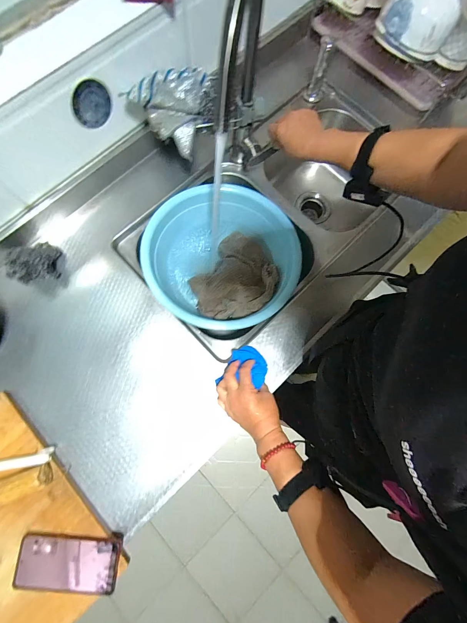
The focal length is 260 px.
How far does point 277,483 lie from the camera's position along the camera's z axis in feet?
1.19

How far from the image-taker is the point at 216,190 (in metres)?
0.62

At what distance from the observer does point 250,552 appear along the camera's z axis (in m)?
1.08

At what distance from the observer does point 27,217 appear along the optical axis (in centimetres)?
52.4

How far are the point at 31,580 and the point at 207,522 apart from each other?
87.8 centimetres

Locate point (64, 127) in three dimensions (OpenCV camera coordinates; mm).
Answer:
(-305, -329, 462)

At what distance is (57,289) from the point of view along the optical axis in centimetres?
53.5

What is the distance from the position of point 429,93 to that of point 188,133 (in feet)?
1.91

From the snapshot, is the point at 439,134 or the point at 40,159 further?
the point at 40,159

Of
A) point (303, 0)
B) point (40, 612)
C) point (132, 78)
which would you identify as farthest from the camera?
point (303, 0)

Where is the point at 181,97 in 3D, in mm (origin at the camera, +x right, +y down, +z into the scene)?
(-100, -404, 500)

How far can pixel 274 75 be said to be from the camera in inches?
27.56

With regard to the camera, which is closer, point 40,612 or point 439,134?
point 439,134

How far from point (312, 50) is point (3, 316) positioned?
1004 mm

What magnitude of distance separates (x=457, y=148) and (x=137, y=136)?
1.857ft

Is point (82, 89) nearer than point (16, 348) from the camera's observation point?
Yes

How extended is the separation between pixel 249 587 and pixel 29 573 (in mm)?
1032

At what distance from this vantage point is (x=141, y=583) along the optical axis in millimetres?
1034

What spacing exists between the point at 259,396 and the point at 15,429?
0.46m

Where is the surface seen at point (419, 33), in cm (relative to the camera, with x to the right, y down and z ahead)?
(36.5, -54.5, 54.5)

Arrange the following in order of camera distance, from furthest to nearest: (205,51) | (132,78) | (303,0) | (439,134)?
1. (303,0)
2. (205,51)
3. (132,78)
4. (439,134)

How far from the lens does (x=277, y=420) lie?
419mm

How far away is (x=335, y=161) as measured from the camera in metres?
0.46
